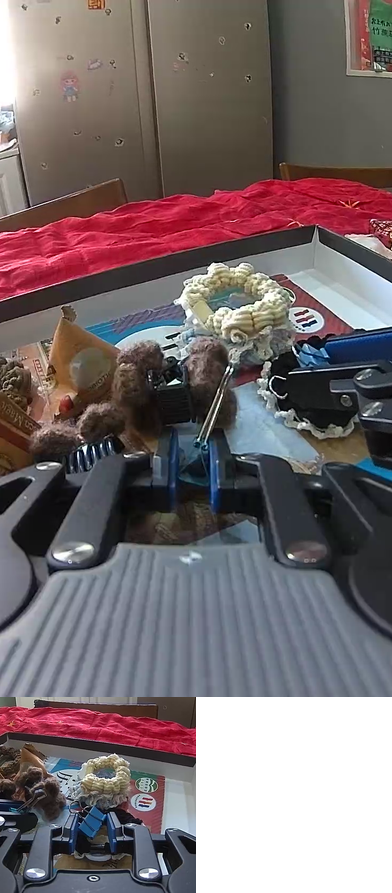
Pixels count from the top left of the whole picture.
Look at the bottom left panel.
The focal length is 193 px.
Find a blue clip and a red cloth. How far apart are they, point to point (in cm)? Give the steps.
Blue clip: at (91, 820), depth ≈ 13.6 cm
Red cloth: at (120, 724), depth ≈ 44.8 cm
Difference in the image plane ≈ 16.0 cm
Depth difference = 44.8 − 13.6 = 31.2 cm
Distance = √(difference in the image plane² + depth difference²) = √(16.0² + 31.2²) = 35.1 cm
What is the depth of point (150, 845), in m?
0.074
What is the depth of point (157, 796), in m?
0.223
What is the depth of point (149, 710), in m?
0.572
